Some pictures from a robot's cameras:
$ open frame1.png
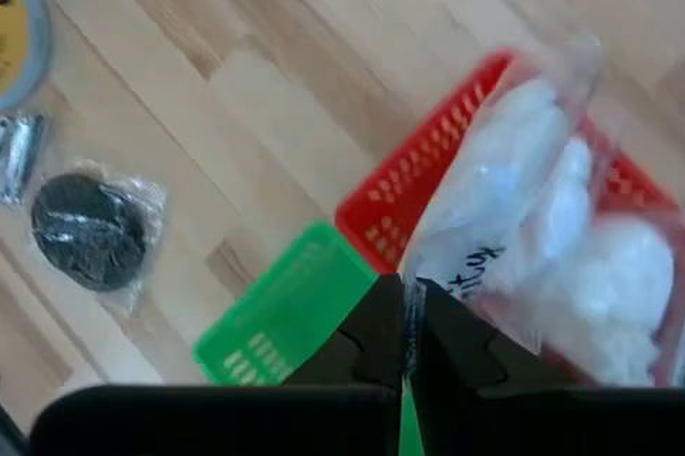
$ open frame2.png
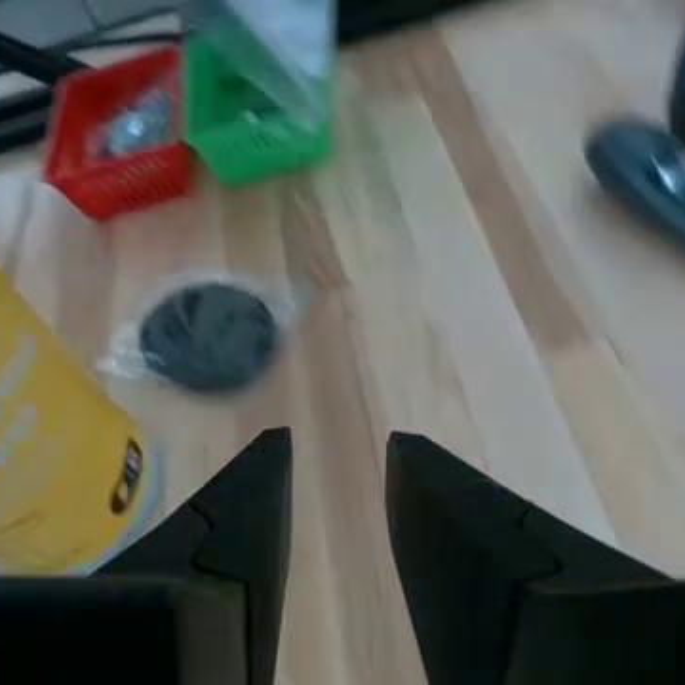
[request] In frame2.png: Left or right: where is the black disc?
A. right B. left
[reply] B.
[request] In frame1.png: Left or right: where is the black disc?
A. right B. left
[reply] B.
